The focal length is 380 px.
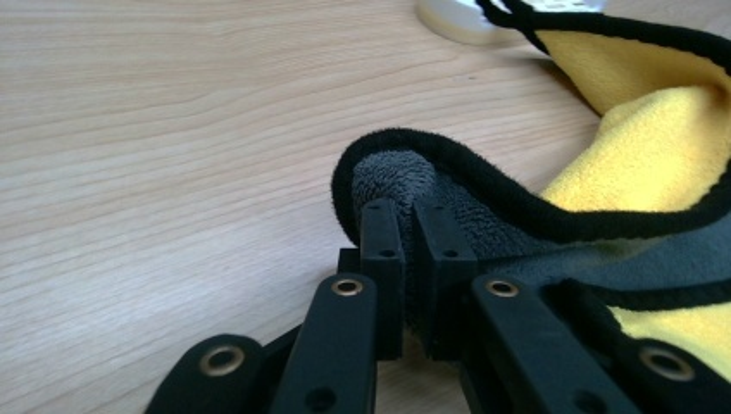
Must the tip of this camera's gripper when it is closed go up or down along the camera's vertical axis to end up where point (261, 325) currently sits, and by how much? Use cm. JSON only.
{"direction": "down", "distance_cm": 3.3}

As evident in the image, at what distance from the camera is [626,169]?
0.167 meters

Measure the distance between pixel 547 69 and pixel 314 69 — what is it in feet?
0.535

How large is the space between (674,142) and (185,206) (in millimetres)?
221

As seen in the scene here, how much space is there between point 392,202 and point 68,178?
134mm

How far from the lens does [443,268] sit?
0.076m

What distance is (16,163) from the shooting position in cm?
14.7

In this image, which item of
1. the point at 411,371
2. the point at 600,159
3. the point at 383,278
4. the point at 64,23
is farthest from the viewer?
the point at 64,23

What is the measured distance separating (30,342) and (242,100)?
0.127m

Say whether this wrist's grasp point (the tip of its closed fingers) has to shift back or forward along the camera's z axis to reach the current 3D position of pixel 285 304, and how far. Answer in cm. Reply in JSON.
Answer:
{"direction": "forward", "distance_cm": 2.1}

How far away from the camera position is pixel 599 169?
0.166 meters

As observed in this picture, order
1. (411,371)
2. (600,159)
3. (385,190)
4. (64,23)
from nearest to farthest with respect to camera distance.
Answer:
(385,190), (411,371), (600,159), (64,23)

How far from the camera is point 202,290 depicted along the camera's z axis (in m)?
0.132

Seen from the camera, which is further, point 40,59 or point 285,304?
point 40,59

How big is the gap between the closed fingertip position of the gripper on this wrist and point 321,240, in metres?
0.047

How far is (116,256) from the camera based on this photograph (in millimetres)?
133

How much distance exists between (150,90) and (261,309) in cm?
12.5

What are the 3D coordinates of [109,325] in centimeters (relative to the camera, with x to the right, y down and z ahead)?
(-8.3, 3.8, 12.1)

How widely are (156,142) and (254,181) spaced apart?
4.8 centimetres

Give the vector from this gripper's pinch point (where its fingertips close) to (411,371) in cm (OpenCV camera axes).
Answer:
(0.6, 4.9, 1.6)

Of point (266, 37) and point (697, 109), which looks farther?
point (266, 37)

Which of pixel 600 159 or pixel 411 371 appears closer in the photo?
pixel 411 371

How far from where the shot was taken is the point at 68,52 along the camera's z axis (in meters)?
0.186

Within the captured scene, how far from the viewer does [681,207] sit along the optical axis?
0.535ft

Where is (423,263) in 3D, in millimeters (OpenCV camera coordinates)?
(13, 13, 86)

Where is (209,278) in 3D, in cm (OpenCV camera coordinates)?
(-5.7, 2.6, 13.5)

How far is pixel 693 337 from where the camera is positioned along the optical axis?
0.455ft
